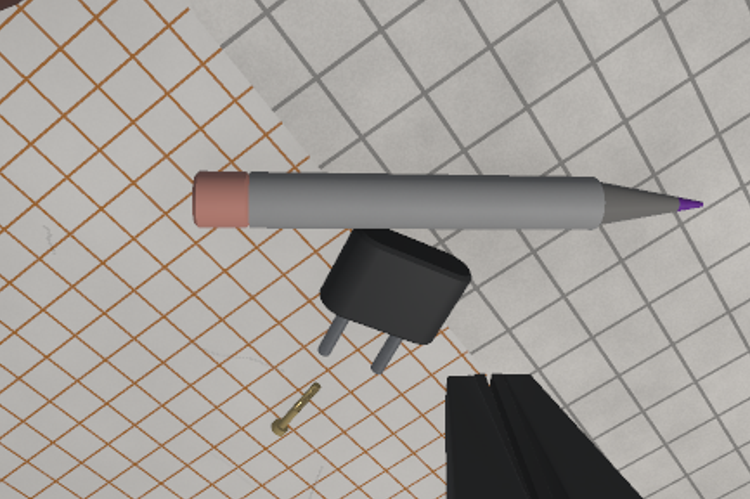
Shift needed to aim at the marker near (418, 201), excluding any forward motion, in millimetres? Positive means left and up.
(3, 6)
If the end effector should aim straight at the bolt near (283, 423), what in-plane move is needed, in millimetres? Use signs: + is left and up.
(44, -82)
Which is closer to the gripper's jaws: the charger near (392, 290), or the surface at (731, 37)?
charger near (392, 290)
